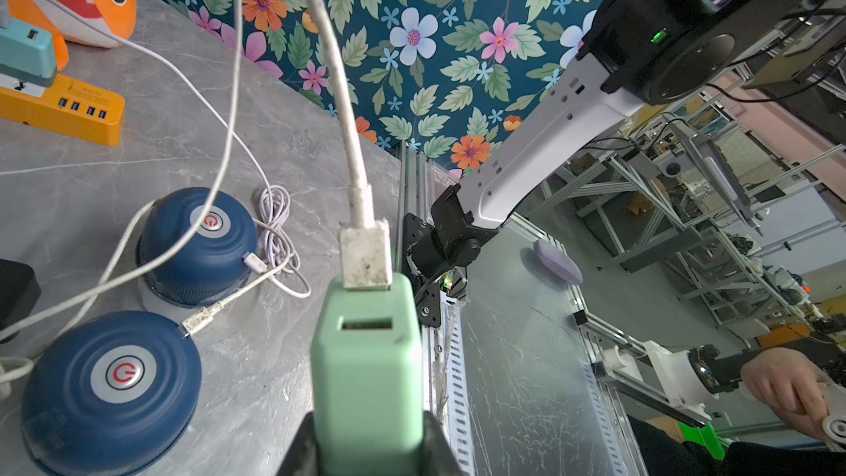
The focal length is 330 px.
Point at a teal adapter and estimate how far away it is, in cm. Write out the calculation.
Position in the image: (20, 45)
Edge pixels: (10, 75), (29, 24)
Size in the image = √((29 − 10)² + (75 − 24)²) = 54 px
Physical size ≈ 4.8 cm
Distance = focal length × physical size ÷ size in the image = 330 × 4.8 ÷ 54 = 29.3 cm
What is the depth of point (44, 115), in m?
0.323
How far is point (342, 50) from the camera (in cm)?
62.6
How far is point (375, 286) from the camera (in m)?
0.088
